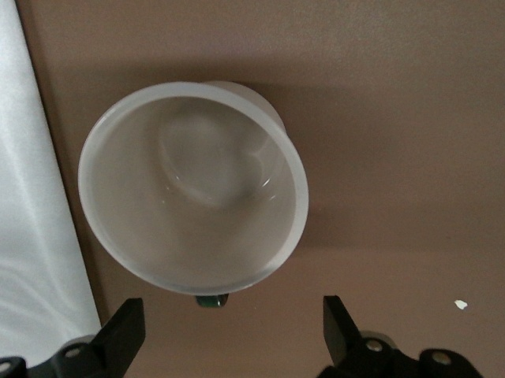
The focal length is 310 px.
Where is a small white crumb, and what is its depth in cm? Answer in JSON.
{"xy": [461, 305], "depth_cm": 24.4}
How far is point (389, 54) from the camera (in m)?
0.178
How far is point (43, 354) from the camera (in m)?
0.297
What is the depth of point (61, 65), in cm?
19.2
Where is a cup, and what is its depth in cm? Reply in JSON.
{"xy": [193, 192], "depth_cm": 22.0}
